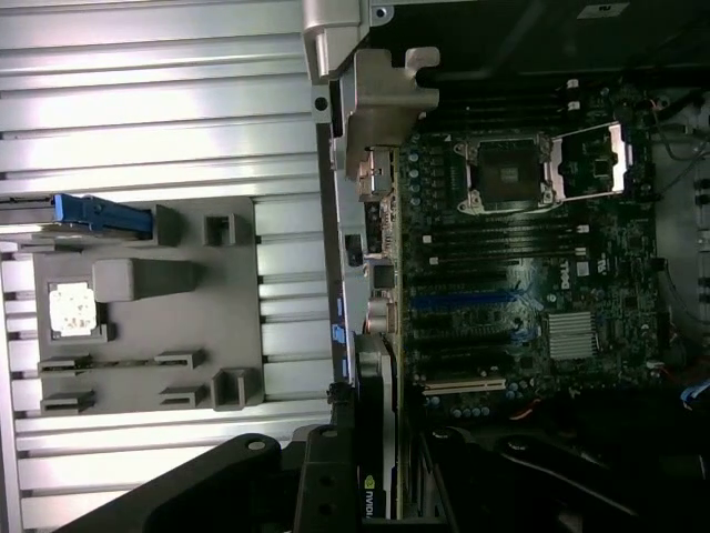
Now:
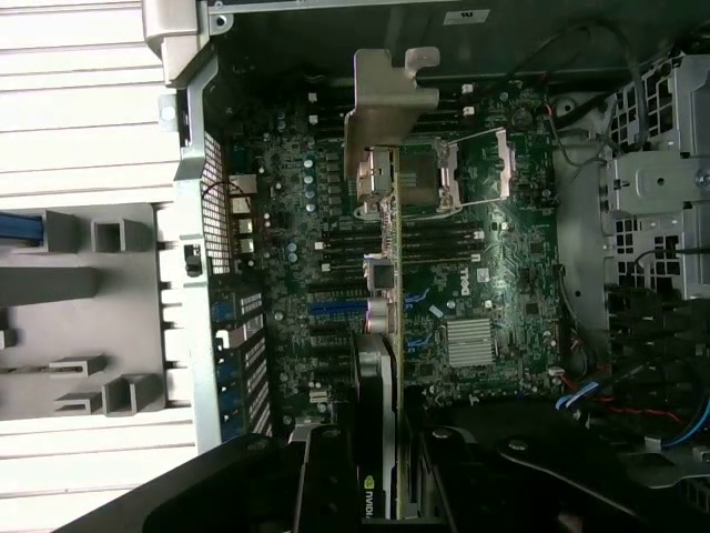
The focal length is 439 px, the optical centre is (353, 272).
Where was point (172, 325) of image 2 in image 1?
[268, 320]
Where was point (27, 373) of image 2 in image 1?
[129, 367]
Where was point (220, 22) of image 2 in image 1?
[380, 14]
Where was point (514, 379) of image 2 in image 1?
[612, 372]
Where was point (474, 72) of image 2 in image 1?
[578, 68]
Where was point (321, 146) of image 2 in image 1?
[424, 140]
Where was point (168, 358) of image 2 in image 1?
[265, 352]
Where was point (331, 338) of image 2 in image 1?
[433, 331]
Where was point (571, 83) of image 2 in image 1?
[669, 79]
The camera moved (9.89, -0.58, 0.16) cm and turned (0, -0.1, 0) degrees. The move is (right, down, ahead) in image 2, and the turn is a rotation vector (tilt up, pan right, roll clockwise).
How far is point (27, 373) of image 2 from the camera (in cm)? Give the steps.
In image 1: (129, 367)
Lens distortion: small
Corrected for the turn = (129, 367) rotated by (0, 0.1, 0) degrees = (130, 367)
Disparity in x = 130 − 27 = 103 px
Pixels from centre = 130 − 353 = -223 px
Depth = (focal length × move right − pixels from centre × move ahead) ÷ disparity = (439 × 9.89 − (-223) × 0.16) ÷ 103 = (4341.71 − (-35.68)) ÷ 103 = 4377.39 ÷ 103 = 42.5 cm
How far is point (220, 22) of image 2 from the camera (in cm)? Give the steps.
In image 1: (380, 14)
Lens distortion: small
Corrected for the turn = (380, 14) rotated by (0, 0.1, 0) degrees = (381, 14)
Disparity in x = 381 − 220 = 161 px
Pixels from centre = 381 − 353 = 28 px
Depth = (focal length × move right − pixels from centre × move ahead) ÷ disparity = (439 × 9.89 − 28 × 0.16) ÷ 161 = (4341.71 − 4.48) ÷ 161 = 4337.23 ÷ 161 = 26.9 cm
